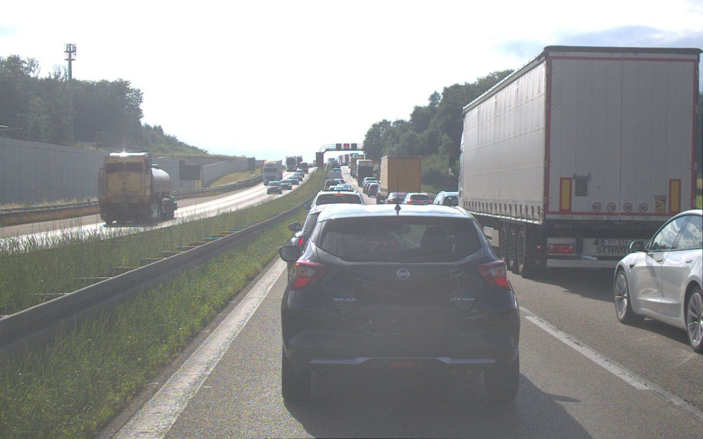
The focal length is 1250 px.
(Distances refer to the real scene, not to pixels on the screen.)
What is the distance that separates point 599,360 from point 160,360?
4.11m

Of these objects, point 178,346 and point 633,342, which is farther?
point 633,342

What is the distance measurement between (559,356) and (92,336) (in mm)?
4977

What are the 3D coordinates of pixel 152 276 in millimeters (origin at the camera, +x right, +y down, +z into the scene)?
(-2139, 667, 13631)

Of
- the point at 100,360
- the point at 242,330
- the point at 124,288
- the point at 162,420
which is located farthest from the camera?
the point at 242,330

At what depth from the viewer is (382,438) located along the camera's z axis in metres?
8.12

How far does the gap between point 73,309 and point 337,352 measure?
2.34 metres

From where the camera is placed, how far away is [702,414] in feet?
29.5

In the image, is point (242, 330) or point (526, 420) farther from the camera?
point (242, 330)

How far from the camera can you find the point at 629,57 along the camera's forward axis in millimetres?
20856

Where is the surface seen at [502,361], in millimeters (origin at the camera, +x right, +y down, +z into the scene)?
(1055, 1005, 8646)

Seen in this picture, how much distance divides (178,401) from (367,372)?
1568 millimetres

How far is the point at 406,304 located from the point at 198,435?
168cm

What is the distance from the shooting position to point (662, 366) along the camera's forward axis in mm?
11445

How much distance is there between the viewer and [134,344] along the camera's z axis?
1082cm

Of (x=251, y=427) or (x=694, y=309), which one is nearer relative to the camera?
(x=251, y=427)

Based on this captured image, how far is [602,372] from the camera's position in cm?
1097

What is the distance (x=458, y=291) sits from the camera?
8.68 metres

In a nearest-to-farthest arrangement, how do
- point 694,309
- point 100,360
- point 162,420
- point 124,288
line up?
point 162,420 → point 100,360 → point 124,288 → point 694,309

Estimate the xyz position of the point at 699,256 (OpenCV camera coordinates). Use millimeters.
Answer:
(3601, 422, 12884)

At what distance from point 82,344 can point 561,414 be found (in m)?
3.45

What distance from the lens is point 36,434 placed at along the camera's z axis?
7.01 metres

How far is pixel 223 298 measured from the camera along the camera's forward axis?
16815 mm
